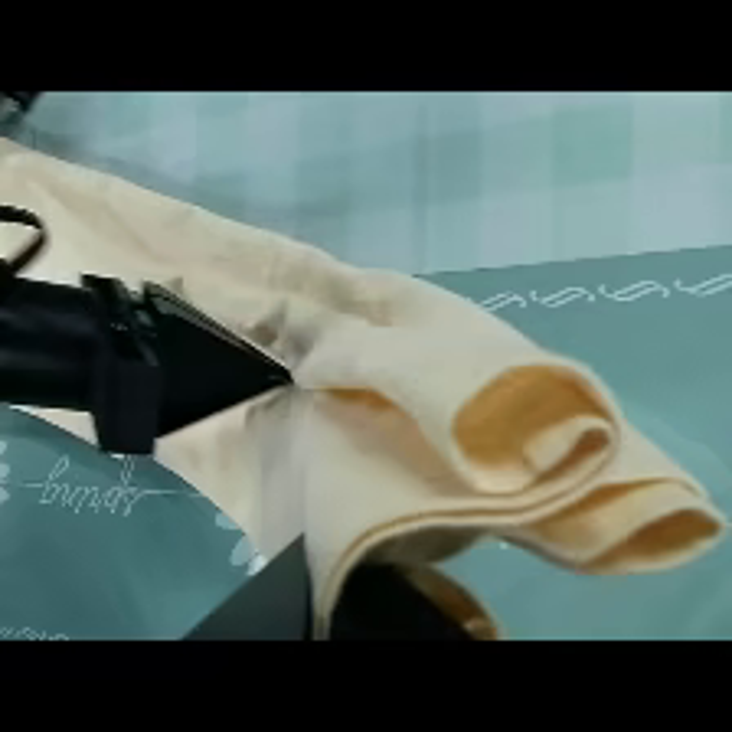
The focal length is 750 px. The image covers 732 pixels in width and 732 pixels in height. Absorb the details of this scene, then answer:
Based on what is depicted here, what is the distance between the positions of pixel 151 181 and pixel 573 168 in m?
0.287

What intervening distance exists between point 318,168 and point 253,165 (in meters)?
0.049

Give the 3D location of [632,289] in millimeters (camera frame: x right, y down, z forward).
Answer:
(157, -59, 375)

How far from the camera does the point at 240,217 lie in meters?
0.492

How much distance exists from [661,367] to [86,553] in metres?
0.403

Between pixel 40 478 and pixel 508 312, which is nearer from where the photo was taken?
pixel 508 312

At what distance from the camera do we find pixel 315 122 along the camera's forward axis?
0.467 m

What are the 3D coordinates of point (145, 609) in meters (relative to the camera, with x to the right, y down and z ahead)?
(-0.120, 0.141, 0.521)

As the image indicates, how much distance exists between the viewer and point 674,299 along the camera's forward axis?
1.201ft

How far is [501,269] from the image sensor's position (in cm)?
40.6

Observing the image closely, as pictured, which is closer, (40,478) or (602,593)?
(602,593)

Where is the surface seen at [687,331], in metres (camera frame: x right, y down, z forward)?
(0.179, -0.036, 0.363)

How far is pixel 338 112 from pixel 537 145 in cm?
12.6

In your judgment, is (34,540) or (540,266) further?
(34,540)

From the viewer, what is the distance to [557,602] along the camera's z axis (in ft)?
1.291

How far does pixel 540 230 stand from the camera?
1.313 feet

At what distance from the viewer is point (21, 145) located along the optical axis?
58.8 cm

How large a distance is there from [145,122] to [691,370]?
392 millimetres

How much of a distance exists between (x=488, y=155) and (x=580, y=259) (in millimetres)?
81

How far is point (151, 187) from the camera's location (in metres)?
0.529

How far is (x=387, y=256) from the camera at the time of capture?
1.445 ft
